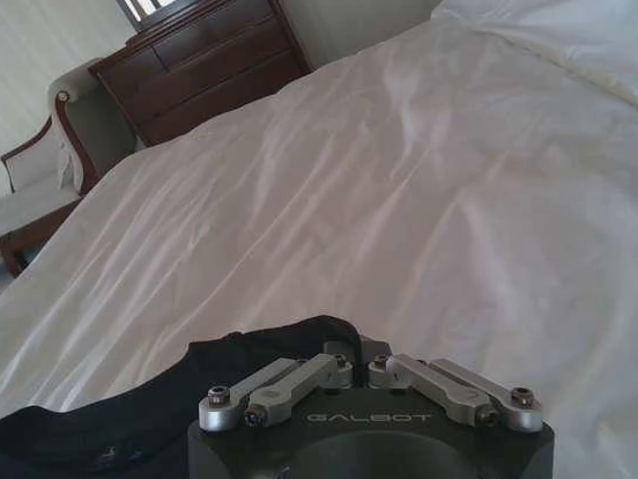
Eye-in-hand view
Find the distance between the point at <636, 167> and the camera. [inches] 16.5 inches
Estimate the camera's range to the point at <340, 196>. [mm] 626 millimetres
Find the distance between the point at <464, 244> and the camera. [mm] 441 millimetres
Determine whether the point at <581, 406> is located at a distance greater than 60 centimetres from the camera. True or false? false
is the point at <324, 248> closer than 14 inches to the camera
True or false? false
